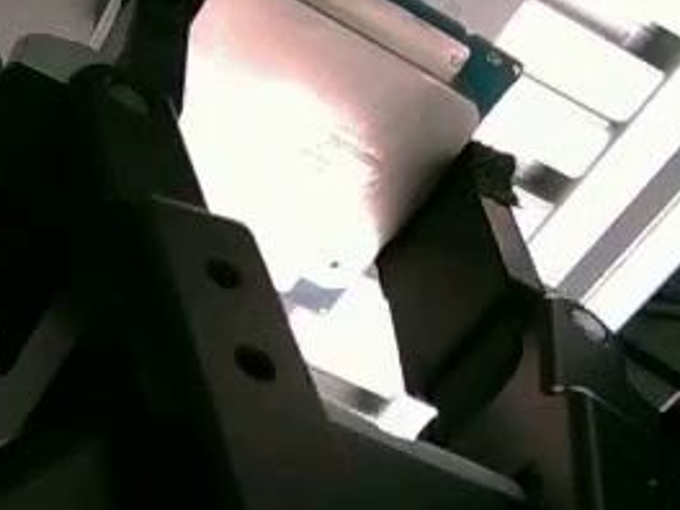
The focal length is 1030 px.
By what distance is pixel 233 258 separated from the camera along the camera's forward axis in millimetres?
89

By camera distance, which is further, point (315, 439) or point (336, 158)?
point (336, 158)

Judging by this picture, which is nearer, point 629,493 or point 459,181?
point 629,493

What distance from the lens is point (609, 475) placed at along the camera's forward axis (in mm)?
93

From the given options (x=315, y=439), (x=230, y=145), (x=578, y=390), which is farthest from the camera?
(x=230, y=145)

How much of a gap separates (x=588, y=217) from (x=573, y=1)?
56 millimetres

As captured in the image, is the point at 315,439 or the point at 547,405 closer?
the point at 315,439

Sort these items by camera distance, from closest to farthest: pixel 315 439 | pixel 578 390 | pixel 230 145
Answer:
pixel 315 439, pixel 578 390, pixel 230 145

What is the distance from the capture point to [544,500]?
94 mm

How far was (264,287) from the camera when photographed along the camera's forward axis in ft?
0.289

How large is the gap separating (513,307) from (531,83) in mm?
113

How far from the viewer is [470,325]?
5.25 inches

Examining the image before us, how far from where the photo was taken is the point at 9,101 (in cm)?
10.4

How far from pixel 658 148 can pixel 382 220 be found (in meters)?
0.113

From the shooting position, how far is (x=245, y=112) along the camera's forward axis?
14.0 cm

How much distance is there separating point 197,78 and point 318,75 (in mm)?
16

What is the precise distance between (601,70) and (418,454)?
160 millimetres

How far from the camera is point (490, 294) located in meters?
0.131

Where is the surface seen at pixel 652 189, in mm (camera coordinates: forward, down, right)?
(248, -16, 73)

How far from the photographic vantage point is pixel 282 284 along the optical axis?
15.7 centimetres

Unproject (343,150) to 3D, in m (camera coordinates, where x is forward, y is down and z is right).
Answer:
(0.145, -0.015, 0.000)

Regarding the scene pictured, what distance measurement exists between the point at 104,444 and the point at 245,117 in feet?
0.238

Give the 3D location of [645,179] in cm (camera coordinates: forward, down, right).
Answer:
(24.7, -1.8, 7.1)
